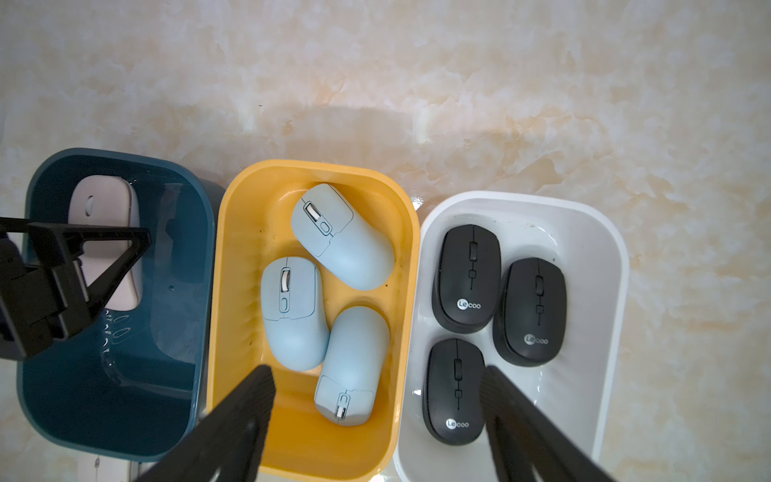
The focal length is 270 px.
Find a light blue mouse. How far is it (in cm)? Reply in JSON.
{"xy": [290, 288], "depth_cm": 25.0}
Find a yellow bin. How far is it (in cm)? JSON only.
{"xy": [311, 449], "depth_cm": 24.5}
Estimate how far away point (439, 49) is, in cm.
26.5
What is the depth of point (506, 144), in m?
0.27
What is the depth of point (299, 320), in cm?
24.4
